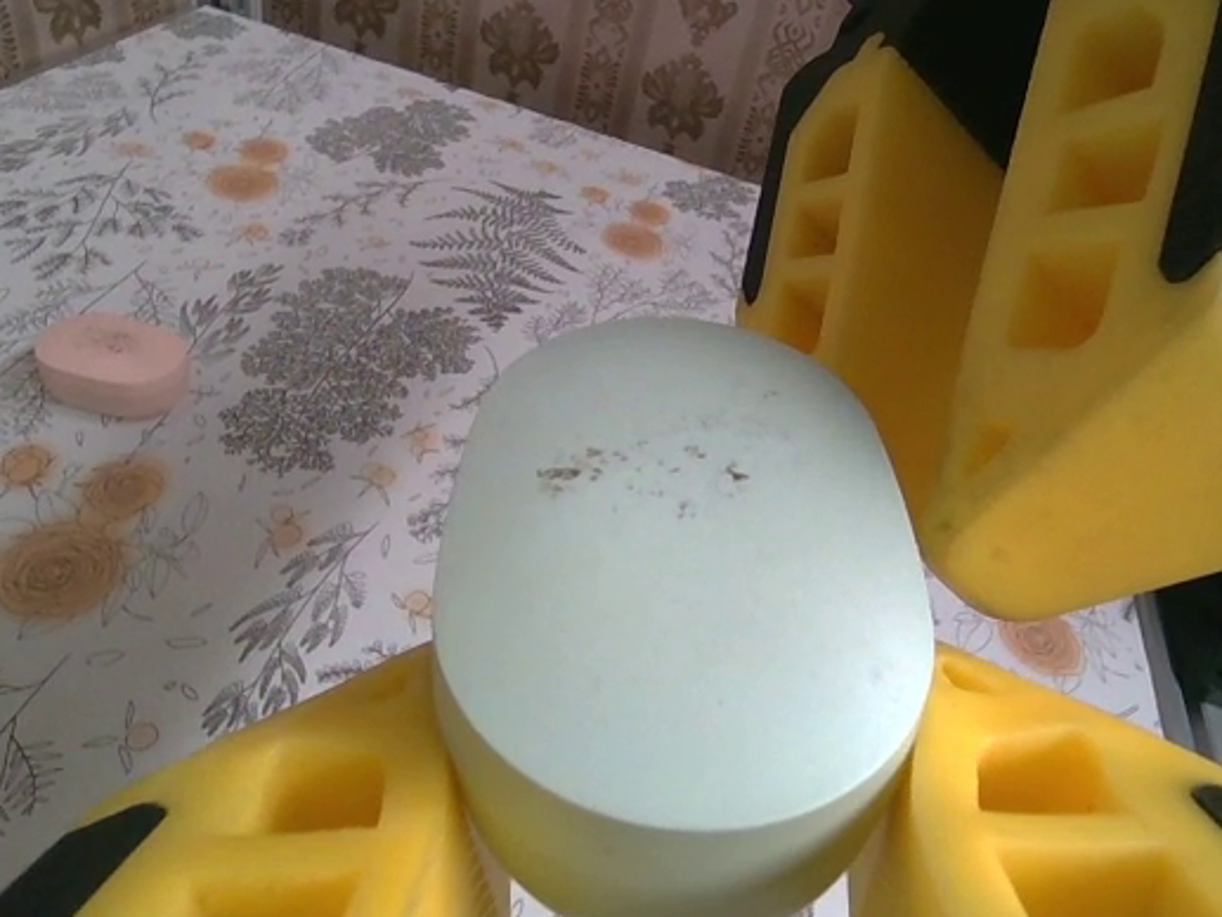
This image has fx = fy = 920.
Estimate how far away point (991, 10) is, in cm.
12.3
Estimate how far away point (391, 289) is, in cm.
50.1
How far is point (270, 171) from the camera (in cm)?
56.4
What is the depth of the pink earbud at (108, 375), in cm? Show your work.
True span ≈ 4.4 cm
Endpoints: (101, 414), (121, 315)
Span in the image = √((121 − 101)² + (414 − 315)²) = 101 px
Depth = focal length × true span ÷ span in the image = 920 × 4.4 ÷ 101 = 40.1 cm
